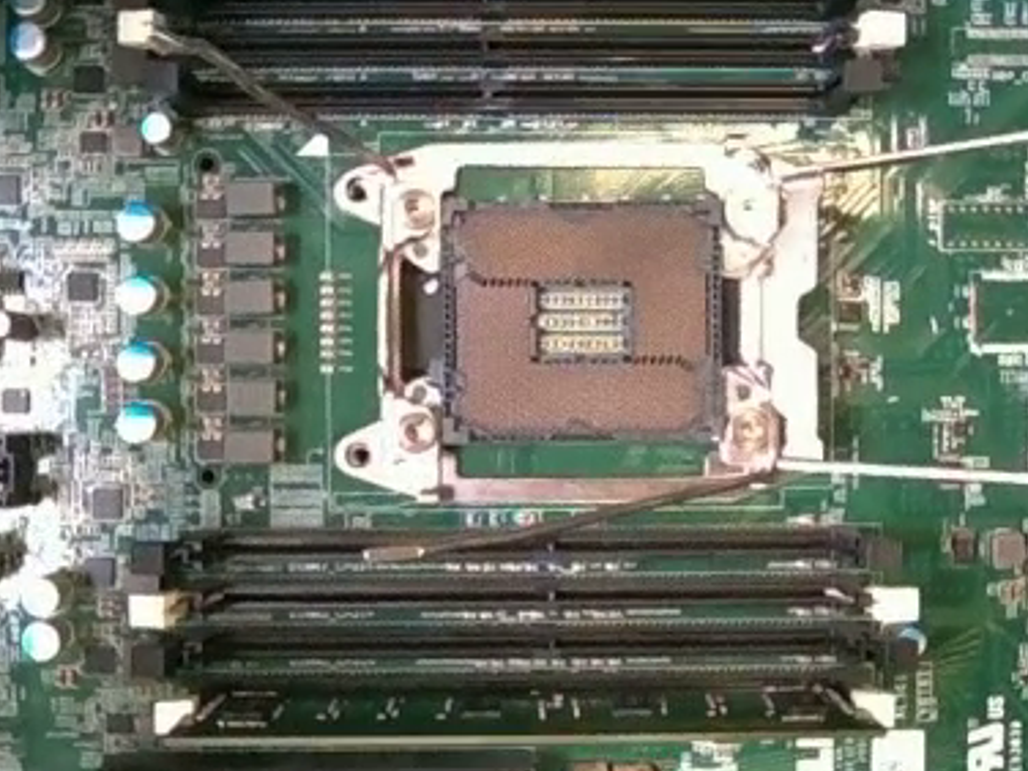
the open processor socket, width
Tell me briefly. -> The breadth of the open processor socket is about 8.7 centimetres.
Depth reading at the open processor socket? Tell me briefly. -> The open processor socket lies at roughly 23.0 centimetres from the camera.
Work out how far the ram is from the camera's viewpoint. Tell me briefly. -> The distance from the camera to the ram is 22.4 centimetres.
